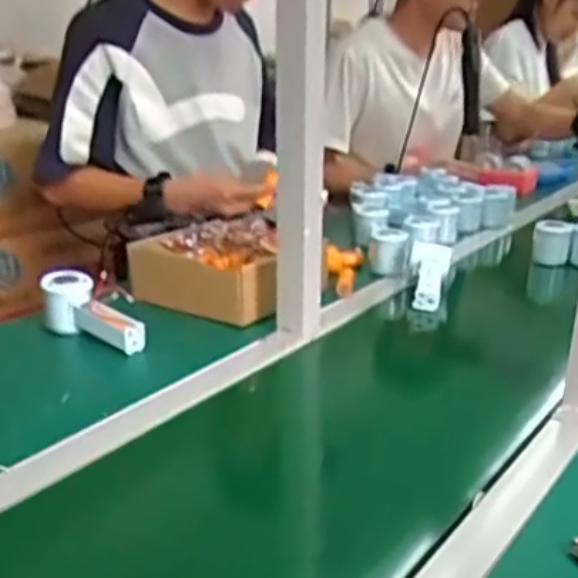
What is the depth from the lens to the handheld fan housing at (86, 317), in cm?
93.7
